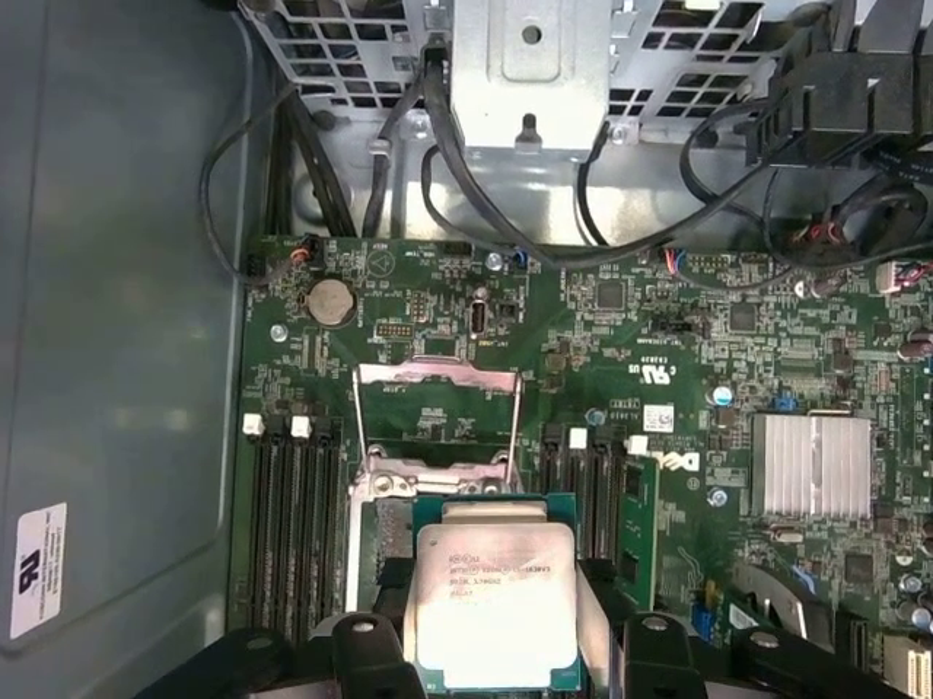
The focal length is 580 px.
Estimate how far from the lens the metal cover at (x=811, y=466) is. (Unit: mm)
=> Looks like 237 mm.
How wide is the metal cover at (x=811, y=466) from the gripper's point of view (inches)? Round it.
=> The metal cover at (x=811, y=466): about 2 in.
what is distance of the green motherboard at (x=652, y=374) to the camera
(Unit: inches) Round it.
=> 10 in from the camera.
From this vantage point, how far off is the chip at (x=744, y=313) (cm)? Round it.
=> It's 25 cm away.
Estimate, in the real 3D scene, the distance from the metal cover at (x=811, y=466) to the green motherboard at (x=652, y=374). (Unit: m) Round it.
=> Approximately 0.07 m.
